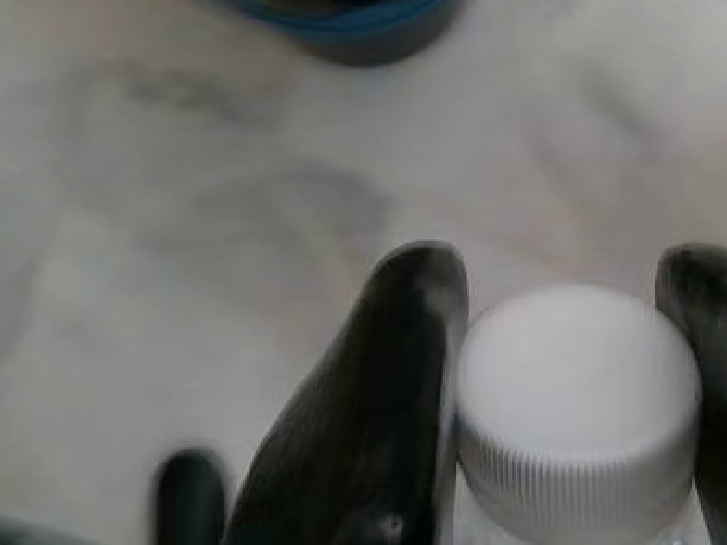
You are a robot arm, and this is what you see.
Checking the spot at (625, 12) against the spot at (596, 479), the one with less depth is the spot at (596, 479).
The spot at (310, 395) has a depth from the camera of 2.8 inches.
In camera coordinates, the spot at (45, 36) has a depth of 32.6 inches.
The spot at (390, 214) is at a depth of 29.1 inches.
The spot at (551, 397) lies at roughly 3.1 inches from the camera.
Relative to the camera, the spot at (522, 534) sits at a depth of 3.2 inches.
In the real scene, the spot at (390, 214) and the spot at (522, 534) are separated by 26.2 inches, point to point.
